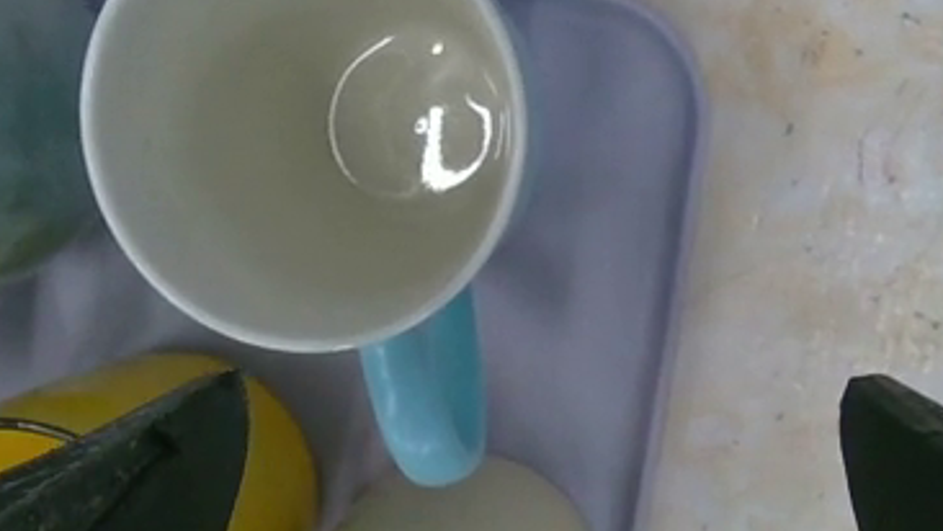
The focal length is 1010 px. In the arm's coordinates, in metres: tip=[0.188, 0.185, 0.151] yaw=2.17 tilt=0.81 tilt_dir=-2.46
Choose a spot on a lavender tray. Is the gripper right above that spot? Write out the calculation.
Lavender tray: pixel (583, 284)
Going straight down, the gripper lands at: (592, 300)
Error right in the image ~ -0.002 m
Error up in the image ~ 0.005 m
Image right, in the arm's axes = (cos(yaw), sin(yaw)) = (cos(2.17), sin(2.17)) = (-0.564, 0.826)
Image up, in the arm's axes = (-sin(yaw), cos(yaw)) = (-0.826, -0.564)
Move = error right * image right + error up * image up = -0.002 * (-0.564, 0.826) + 0.005 * (-0.826, -0.564) = (-0.003, -0.004) m
New position = tip + move = (0.188, 0.185) + (-0.003, -0.004) = (0.185, 0.181) m
Length of the move = sqrt((-0.003)**2 + (-0.004)**2) = 0.005 m
Lined up (within 0.02 m)? 0.005 < 0.02, so yes
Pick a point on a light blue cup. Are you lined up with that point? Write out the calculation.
Light blue cup: pixel (307, 104)
Going straight down, the gripper lands at: (592, 300)
Error right in the image ~ -0.073 m
Error up in the image ~ 0.053 m
Image right, in the arm's axes = (cos(yaw), sin(yaw)) = (cos(2.17), sin(2.17)) = (-0.564, 0.826)
Image up, in the arm's axes = (-sin(yaw), cos(yaw)) = (-0.826, -0.564)
Move = error right * image right + error up * image up = -0.073 * (-0.564, 0.826) + 0.053 * (-0.826, -0.564) = (-0.003, -0.090) m
New position = tip + move = (0.188, 0.185) + (-0.003, -0.090) = (0.185, 0.095) m
Length of the move = sqrt((-0.003)**2 + (-0.090)**2) = 0.090 m
Lined up (within 0.02 m)? 0.090 >= 0.02, so no
